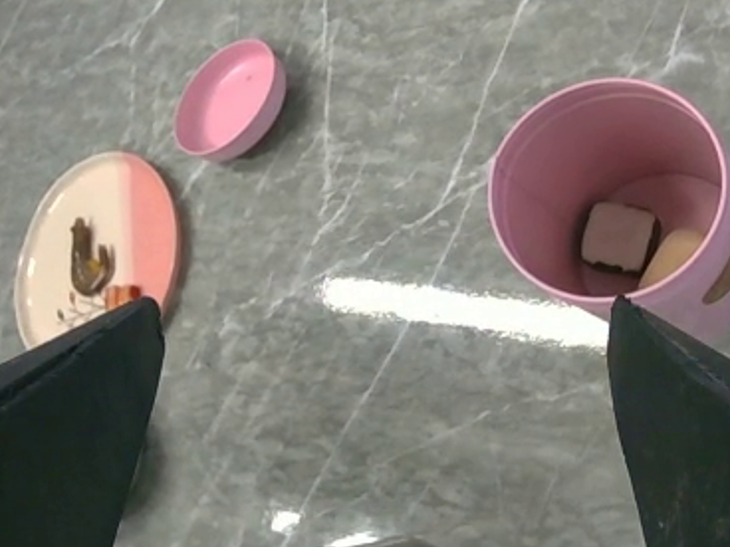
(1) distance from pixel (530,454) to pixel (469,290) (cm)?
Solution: About 11.5 cm apart.
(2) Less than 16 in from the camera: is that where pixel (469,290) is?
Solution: nope
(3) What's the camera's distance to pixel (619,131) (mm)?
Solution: That's 400 mm.
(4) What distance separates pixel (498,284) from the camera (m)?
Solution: It's roughly 0.522 m from the lens.
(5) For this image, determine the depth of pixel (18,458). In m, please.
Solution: Estimated at 0.101 m.
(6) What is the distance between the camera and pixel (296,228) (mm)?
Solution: 622 mm from the camera.
